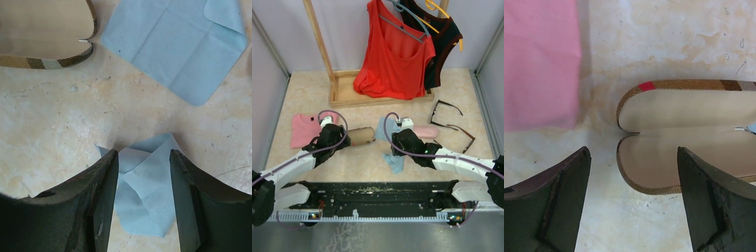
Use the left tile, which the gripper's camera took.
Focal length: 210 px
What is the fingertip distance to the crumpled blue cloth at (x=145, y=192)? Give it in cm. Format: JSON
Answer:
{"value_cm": 7.8}
